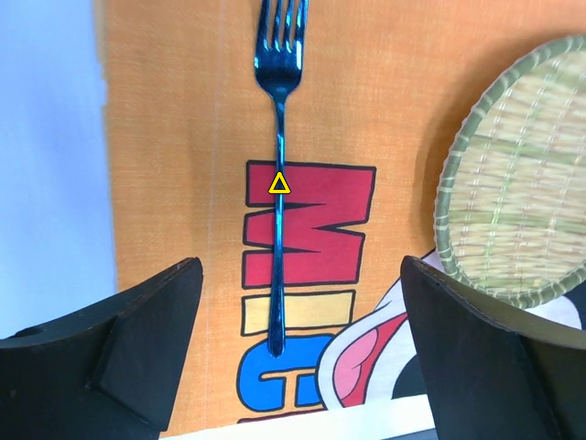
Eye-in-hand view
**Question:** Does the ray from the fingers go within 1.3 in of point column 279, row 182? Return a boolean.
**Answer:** true

